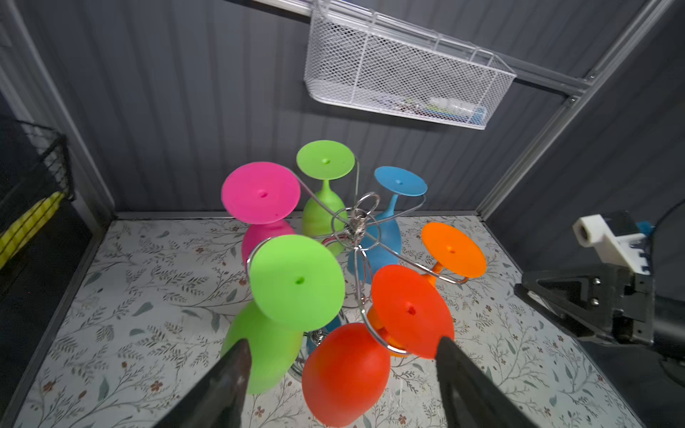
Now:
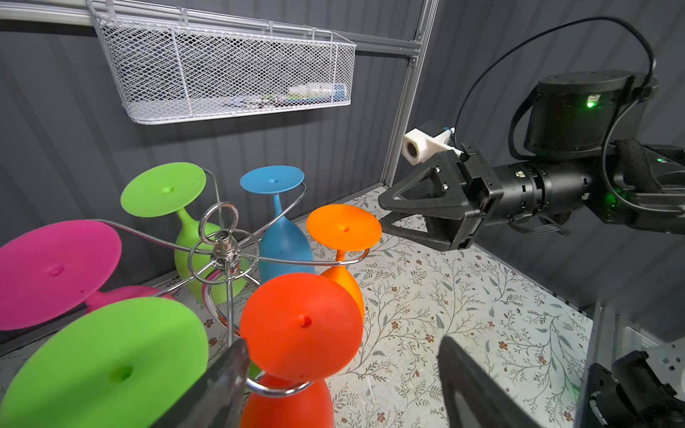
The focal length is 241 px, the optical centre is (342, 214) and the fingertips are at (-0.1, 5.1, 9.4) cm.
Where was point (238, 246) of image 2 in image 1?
[365, 226]
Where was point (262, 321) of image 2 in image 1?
[381, 294]
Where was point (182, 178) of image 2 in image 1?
[338, 156]
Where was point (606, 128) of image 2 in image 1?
out of view
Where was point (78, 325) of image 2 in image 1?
[282, 238]
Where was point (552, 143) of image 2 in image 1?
out of view
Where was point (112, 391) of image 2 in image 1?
[293, 287]
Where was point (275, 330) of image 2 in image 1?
[391, 304]
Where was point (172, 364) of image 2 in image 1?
[322, 289]
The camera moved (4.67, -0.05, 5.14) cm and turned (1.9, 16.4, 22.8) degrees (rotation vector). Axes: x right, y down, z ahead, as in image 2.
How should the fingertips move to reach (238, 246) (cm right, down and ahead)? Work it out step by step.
Same point in image 1: (365, 226)
Lens distortion: small
With the camera's turn undone = (365, 226) rotated by (-1.9, -16.4, -22.8) degrees = (302, 238)
Disparity in x = 302 - 238 = 64 px
Pixels from centre = 302 - 342 = -40 px
Depth = (focal length * move right - pixels from centre * move ahead) / disparity = (241 * 4.67 - (-40) * 5.14) / 64 = (1125.47 - (-205.6)) / 64 = 1331.07 / 64 = 20.8 cm
Right of the camera = (x - centre x) * depth / focal length = (238 - 342) * 20.8 / 241 = -9.0 cm
Down from the camera = (y - centre y) * depth / focal length = (246 - 214) * 20.8 / 241 = 2.8 cm
From the fingertips = (right, down, depth) - fingertips = (-9.0, 2.8, 20.8) - (-0.1, 5.1, 9.4) = (-8.9, -2.3, 11.4) cm
If I closed now, would that point be between the fingertips? no
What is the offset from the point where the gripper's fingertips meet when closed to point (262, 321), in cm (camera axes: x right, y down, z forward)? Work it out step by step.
Same point in image 1: (381, 294)
Lens distortion: small
With the camera's turn undone = (381, 294) rotated by (-1.9, -16.4, -22.8) degrees = (343, 293)
Disparity in x = 343 - 262 = 81 px
Pixels from centre = 343 - 342 = 1 px
Depth = (focal length * move right - pixels from centre * move ahead) / disparity = (241 * 4.67 - 1 * 5.14) / 81 = (1125.47 - 5.14) / 81 = 1120.33 / 81 = 13.8 cm
Right of the camera ≈ -4.6 cm
Down from the camera ≈ 5.8 cm
From the fingertips = (right, down, depth) - fingertips = (-4.6, 5.8, 13.8) - (-0.1, 5.1, 9.4) = (-4.5, 0.7, 4.4) cm
If I closed now, would that point be between the fingertips? no
